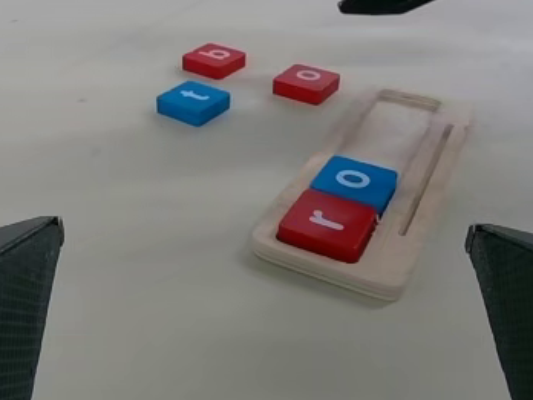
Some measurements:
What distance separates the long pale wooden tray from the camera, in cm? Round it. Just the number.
31
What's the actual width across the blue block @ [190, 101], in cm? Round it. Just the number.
3
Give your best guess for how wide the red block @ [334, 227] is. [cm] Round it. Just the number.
3
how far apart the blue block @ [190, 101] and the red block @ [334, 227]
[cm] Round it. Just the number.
14
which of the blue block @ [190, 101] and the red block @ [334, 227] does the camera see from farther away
blue block
